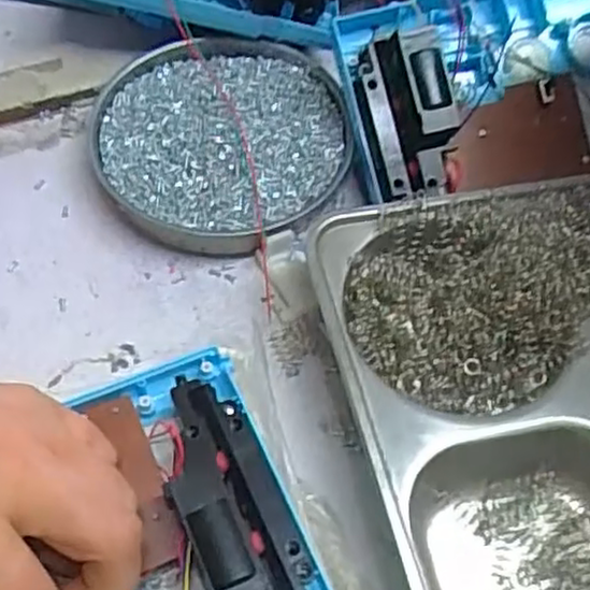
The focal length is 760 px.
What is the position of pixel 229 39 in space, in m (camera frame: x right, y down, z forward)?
(-0.037, -0.142, 0.430)

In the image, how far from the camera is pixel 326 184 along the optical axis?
0.391 meters

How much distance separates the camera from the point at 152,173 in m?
0.398

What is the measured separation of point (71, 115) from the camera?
428 millimetres

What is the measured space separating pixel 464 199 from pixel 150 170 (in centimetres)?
16.0

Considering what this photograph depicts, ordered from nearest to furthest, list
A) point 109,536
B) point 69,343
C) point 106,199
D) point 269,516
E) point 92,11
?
point 109,536 → point 269,516 → point 69,343 → point 106,199 → point 92,11

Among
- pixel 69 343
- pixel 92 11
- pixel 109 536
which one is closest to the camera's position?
pixel 109 536

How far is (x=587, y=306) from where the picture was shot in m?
0.333

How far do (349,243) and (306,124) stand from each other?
0.096 m

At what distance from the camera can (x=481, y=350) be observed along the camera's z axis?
32.6cm

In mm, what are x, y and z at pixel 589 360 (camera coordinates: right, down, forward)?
(121, 27, 325)

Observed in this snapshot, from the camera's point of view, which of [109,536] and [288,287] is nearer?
[109,536]

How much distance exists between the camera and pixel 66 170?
41.0cm

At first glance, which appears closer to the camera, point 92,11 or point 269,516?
point 269,516

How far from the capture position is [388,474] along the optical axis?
0.950 feet

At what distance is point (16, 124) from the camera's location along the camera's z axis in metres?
0.425

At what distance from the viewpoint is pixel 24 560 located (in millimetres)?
221

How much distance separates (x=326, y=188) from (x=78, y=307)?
5.39 inches

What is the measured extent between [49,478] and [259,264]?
183 millimetres

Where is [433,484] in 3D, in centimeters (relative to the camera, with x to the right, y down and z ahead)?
(5.6, 7.7, 31.4)

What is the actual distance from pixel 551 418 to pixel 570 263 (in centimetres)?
6.8

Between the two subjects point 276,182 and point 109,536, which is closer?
point 109,536

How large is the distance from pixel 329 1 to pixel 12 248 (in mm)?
223
